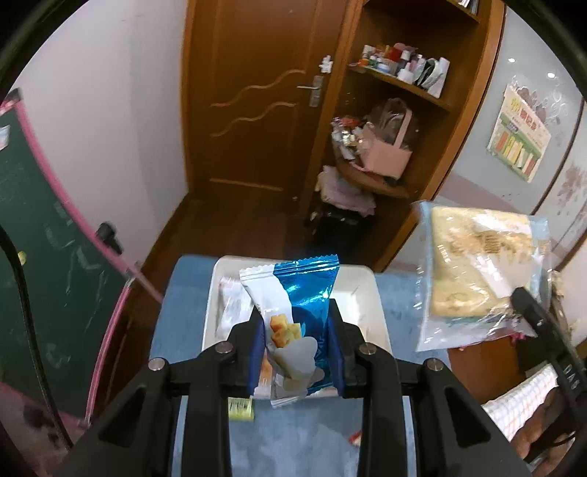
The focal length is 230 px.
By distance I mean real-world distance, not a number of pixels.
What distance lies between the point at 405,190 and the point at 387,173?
0.354ft

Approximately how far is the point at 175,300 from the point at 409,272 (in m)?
1.134

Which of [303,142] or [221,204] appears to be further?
[221,204]

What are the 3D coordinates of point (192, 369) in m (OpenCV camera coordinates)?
(-0.035, 0.043, 0.066)

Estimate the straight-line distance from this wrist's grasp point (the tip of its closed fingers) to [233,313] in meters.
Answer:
0.286

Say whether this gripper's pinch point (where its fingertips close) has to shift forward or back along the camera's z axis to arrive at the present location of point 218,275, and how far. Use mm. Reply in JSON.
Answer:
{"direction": "forward", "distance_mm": 292}

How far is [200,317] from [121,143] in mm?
874

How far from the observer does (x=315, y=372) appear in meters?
0.113

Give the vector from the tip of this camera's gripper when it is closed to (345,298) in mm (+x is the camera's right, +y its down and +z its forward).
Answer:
(126, 77, 370)

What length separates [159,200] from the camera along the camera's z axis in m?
1.211

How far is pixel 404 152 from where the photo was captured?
2.597 feet

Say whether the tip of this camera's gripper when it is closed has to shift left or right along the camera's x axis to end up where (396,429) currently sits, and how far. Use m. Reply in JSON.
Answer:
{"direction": "right", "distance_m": 0.029}

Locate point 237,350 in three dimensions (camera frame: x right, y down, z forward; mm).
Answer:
(-21, 39, 80)

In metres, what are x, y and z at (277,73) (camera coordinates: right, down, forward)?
(-0.078, -0.976, 0.975)

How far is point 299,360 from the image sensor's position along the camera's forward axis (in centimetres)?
10.8

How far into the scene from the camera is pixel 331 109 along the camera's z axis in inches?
43.21

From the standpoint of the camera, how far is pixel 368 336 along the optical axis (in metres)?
0.415

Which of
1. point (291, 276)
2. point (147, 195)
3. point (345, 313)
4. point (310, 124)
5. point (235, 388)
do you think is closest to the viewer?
point (235, 388)

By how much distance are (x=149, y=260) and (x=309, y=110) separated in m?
1.303

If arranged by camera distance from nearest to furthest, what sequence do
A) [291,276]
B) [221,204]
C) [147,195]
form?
[291,276] → [147,195] → [221,204]

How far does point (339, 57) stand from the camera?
33.65 inches

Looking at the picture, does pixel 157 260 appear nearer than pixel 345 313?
No

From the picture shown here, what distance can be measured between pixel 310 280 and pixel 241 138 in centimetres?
142.8

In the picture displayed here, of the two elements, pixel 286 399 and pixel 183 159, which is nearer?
pixel 286 399

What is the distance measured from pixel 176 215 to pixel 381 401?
166.4 cm

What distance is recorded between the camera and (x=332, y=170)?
128.8cm

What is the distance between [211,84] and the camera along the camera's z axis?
3.340 ft
